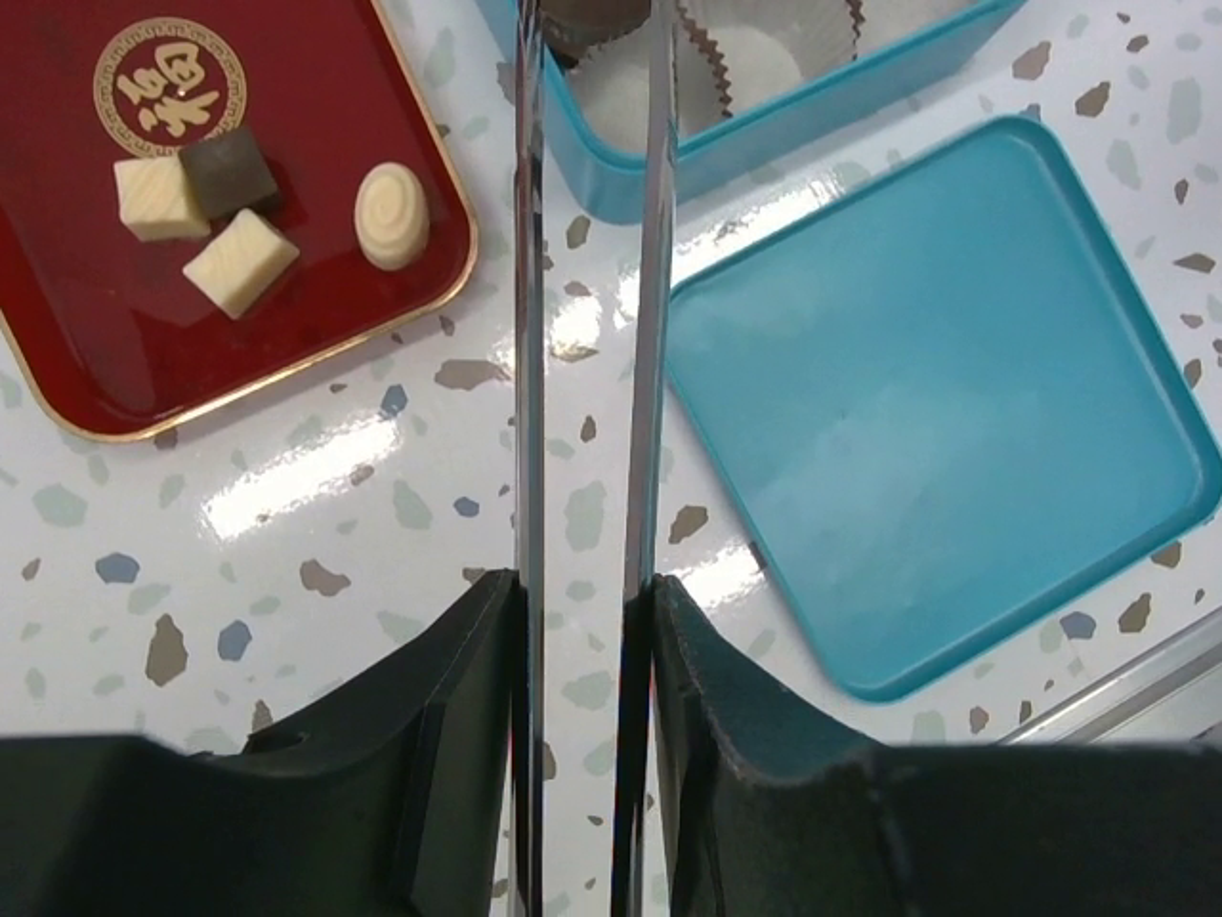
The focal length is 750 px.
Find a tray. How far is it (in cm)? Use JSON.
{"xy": [77, 363], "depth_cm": 27.5}
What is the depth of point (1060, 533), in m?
0.31
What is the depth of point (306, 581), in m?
0.28
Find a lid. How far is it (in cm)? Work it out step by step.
Position in the image: (936, 402)
Edges: (833, 203), (1051, 611)
Apparent size = sqrt((1051 - 833)^2 + (611 - 203)^2) = 463 px
Actual size ≈ 18.9 cm
Depth = focal length * actual size / apparent size = 750 * 18.9 / 463 = 30.6 cm
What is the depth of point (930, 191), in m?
0.30
